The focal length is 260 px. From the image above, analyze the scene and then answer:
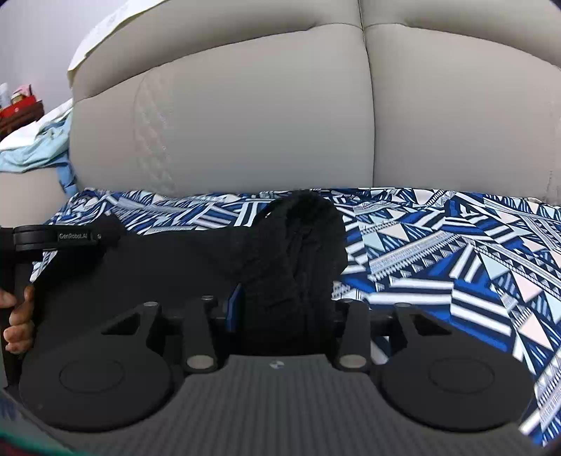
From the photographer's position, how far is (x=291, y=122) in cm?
32.7

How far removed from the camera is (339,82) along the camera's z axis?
304mm

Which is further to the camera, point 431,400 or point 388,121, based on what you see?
point 388,121

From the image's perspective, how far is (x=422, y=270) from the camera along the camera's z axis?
0.178m

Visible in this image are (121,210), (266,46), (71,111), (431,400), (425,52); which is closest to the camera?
(431,400)

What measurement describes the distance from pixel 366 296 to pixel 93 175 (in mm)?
569

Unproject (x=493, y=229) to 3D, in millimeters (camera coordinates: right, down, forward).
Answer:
(227, 8, 206)

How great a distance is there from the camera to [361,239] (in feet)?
0.741

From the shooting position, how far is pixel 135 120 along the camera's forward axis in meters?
0.376

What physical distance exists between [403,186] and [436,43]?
0.221m

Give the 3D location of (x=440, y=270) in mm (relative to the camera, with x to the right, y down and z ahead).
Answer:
(127, 38, 172)

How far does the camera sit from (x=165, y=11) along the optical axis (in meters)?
0.318

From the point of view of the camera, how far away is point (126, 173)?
42.0 centimetres

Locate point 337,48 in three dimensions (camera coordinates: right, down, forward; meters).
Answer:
(0.084, -0.241, 0.297)

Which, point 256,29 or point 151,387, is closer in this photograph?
point 151,387

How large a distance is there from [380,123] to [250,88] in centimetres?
18.2

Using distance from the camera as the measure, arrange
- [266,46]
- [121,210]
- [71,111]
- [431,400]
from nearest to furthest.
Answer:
[431,400], [266,46], [121,210], [71,111]

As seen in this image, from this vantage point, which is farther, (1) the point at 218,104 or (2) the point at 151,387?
(1) the point at 218,104

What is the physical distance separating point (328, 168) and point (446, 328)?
296mm

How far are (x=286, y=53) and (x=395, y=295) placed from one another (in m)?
0.327

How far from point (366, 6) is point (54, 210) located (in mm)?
723

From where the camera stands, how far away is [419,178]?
314 millimetres

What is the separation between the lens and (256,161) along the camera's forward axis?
354 mm
